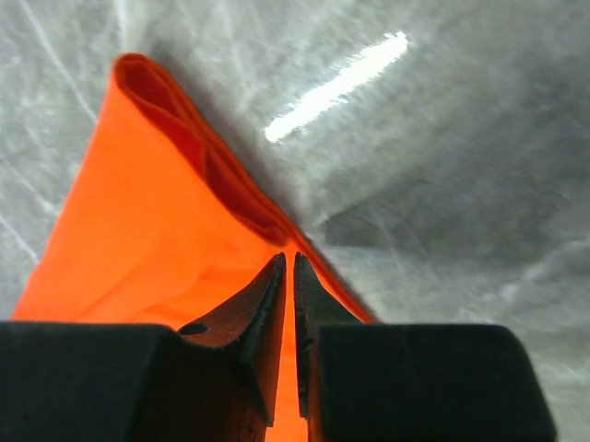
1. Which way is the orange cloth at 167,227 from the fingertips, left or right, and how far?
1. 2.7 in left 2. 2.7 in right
1
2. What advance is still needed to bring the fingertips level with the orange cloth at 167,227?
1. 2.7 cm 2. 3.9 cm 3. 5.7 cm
2
